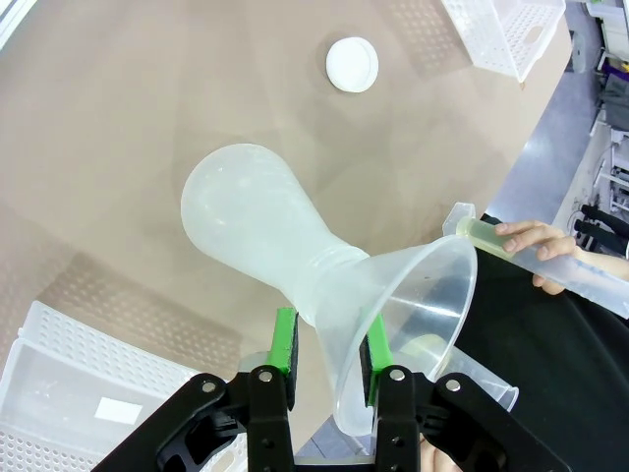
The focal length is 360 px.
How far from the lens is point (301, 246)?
0.630ft

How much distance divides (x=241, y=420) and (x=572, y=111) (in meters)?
3.515

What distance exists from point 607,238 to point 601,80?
6.424 ft

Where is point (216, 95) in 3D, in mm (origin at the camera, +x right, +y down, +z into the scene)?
(-81, -118, 265)

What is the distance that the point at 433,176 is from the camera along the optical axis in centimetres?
43.4

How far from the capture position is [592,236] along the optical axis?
11.608ft

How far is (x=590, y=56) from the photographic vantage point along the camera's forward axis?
7.549 ft

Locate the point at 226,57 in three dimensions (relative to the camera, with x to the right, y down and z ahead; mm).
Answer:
(-73, -149, 255)

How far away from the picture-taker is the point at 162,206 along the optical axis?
27.8 cm

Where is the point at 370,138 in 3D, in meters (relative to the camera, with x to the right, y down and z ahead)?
(0.056, -0.109, 0.361)

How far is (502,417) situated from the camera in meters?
0.079

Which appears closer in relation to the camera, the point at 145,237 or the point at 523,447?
the point at 523,447

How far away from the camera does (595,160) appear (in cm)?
325.7

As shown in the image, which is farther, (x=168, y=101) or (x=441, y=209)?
(x=441, y=209)

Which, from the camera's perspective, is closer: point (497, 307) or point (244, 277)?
point (244, 277)

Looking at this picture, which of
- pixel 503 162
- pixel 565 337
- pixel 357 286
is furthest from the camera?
pixel 503 162

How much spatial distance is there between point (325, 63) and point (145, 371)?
32.6cm

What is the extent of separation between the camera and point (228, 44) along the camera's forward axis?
0.826 ft

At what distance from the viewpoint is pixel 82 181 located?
0.765 ft

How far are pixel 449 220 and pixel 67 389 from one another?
51.4 centimetres

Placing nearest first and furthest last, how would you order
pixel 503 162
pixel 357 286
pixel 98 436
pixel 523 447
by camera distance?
pixel 523 447, pixel 357 286, pixel 98 436, pixel 503 162

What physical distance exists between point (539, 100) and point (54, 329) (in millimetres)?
743

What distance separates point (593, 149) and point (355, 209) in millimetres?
4256
